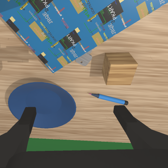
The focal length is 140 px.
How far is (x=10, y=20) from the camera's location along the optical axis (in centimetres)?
18.9

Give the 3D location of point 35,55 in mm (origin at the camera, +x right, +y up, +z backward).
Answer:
(-94, 55, -254)

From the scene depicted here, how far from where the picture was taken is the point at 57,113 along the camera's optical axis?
353 millimetres

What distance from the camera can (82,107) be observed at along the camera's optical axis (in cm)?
35.7

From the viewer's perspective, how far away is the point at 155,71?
307 mm

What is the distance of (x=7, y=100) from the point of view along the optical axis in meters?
0.319

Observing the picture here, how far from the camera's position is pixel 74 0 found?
187 mm

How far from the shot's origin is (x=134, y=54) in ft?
0.908

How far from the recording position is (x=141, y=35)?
0.838ft

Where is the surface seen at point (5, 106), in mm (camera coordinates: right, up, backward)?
(-202, -57, -330)

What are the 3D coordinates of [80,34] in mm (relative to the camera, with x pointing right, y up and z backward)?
(-8, 76, -216)

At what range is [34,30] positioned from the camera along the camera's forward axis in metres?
0.203
